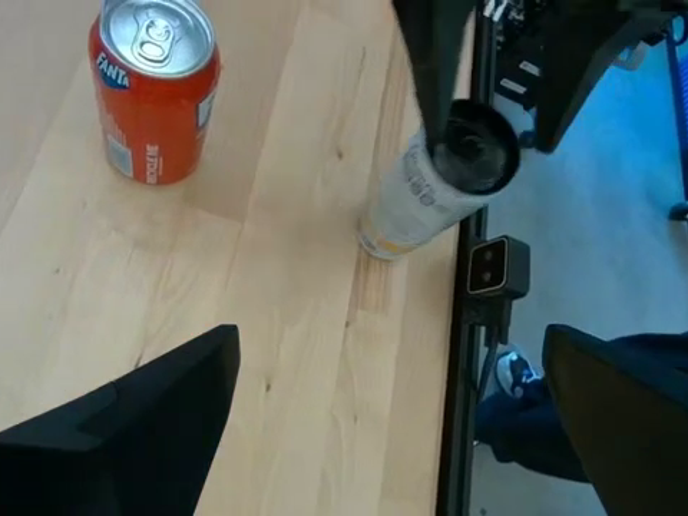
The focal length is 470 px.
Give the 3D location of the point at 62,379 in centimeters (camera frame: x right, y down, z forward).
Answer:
(-17.2, 7.4, 28.0)

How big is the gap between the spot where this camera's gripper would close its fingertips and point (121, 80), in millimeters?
200

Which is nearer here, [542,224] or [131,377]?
[131,377]

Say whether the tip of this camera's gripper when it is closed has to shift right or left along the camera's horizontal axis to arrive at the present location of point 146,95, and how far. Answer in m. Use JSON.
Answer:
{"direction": "left", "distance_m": 0.109}

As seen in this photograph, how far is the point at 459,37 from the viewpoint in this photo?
0.681 feet

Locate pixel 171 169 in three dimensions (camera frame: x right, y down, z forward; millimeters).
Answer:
(-115, -59, 309)

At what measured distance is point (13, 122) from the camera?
1.010ft

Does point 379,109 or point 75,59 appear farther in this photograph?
point 379,109

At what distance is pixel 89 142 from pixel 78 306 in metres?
0.116

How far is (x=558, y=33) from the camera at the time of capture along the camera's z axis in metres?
0.253

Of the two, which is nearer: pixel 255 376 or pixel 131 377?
pixel 131 377

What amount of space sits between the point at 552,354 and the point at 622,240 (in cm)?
195.5

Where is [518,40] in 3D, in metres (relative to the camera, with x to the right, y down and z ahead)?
(0.249, -0.311, 0.662)

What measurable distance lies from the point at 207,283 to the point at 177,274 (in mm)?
21

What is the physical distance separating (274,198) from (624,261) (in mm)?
1765

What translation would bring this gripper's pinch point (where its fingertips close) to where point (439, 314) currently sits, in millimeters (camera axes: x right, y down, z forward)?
(71, 28, 287)

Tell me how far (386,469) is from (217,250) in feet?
0.671

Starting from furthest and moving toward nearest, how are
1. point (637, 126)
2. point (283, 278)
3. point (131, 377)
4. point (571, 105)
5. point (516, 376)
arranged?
point (637, 126) > point (516, 376) > point (283, 278) > point (571, 105) > point (131, 377)

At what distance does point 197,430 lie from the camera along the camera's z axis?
8.5 cm

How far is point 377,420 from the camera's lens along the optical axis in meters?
0.350

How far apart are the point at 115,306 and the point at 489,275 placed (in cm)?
27.9

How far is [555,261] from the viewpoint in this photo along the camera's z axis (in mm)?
1593

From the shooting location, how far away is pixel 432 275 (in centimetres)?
40.4

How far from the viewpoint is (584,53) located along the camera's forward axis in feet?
0.780

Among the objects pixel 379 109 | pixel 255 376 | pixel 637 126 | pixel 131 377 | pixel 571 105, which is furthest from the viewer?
pixel 637 126

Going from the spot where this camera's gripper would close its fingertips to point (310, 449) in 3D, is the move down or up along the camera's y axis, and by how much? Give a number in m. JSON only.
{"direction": "down", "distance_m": 0.115}

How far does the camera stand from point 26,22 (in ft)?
1.080
